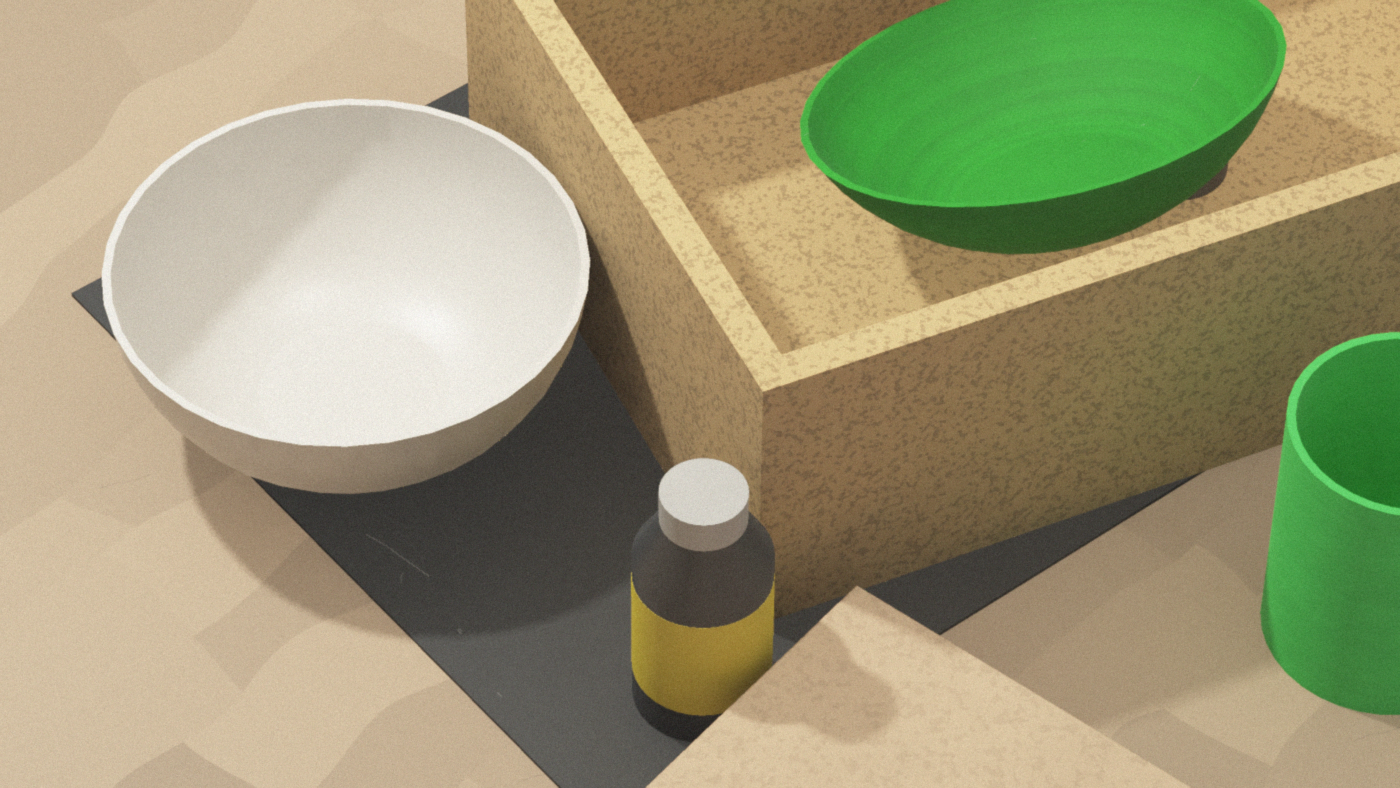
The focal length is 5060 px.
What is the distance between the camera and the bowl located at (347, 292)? roughly 1.88 m
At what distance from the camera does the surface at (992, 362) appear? roughly 1.73 m
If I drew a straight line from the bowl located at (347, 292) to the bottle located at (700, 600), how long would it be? roughly 0.25 m
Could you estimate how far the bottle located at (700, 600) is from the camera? roughly 1.69 m
